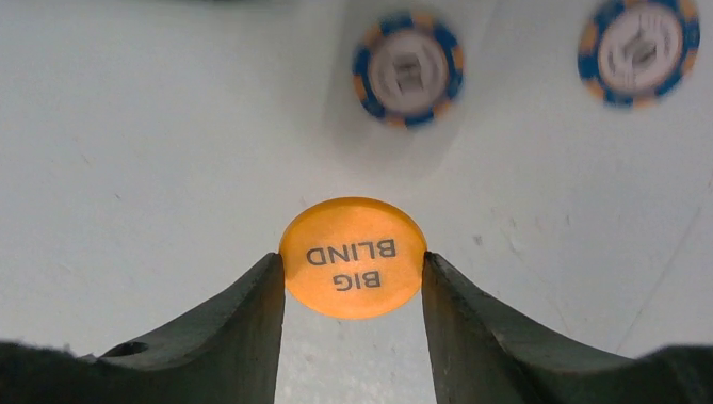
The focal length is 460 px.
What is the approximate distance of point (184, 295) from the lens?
206 mm

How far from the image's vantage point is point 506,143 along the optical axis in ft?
0.571

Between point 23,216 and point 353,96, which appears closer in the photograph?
point 353,96

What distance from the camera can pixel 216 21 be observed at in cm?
16.2

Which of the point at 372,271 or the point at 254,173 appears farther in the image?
the point at 254,173

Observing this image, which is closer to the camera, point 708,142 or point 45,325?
point 708,142

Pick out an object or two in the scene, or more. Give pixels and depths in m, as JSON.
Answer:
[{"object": "orange BIG BLIND button", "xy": [352, 256], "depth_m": 0.145}, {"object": "tabletop", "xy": [114, 165], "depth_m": 0.183}]

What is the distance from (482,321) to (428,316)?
4.5cm

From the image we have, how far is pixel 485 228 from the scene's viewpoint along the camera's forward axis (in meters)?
0.188

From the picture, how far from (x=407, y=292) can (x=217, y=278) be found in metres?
0.094

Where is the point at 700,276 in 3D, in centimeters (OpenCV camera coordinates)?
(14.6, 3.2, 19.3)

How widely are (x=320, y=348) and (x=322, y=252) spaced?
0.088 meters

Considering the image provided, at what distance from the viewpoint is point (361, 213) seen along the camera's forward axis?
14.0cm

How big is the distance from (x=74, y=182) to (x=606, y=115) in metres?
0.210

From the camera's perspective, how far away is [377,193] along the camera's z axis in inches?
7.24

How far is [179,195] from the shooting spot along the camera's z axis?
18.7cm

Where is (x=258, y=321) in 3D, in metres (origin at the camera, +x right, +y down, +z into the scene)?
(-0.021, 0.026, 0.098)

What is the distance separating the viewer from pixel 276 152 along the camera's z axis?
0.587 feet
